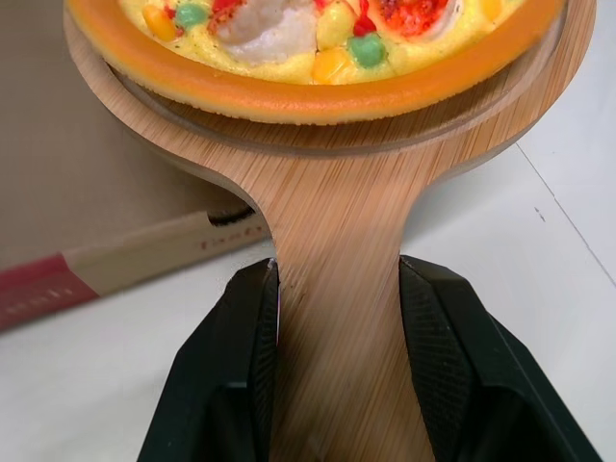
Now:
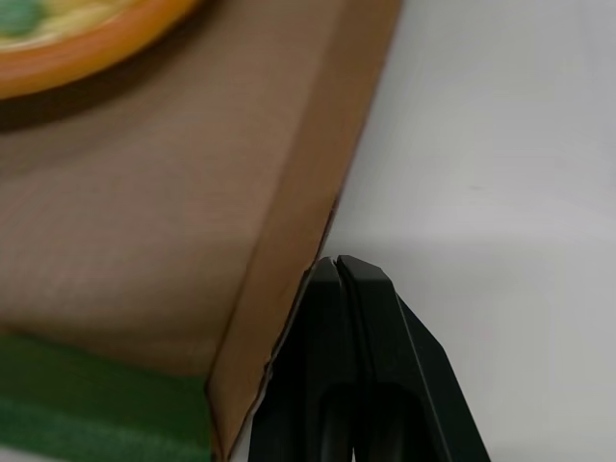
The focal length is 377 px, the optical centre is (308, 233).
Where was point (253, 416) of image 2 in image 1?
on the gripper
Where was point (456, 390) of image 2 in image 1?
on the gripper
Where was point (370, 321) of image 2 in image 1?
on the gripper
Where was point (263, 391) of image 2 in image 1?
on the gripper
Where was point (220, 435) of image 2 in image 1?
on the gripper
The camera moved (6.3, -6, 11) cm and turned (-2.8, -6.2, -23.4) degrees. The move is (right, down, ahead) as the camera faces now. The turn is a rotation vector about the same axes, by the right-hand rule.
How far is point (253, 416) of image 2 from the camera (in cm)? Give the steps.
In image 1: it moves with the camera, so can't triangulate
Depth ≈ 5.8 cm
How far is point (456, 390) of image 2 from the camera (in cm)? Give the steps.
In image 1: it moves with the camera, so can't triangulate
Depth ≈ 6.1 cm
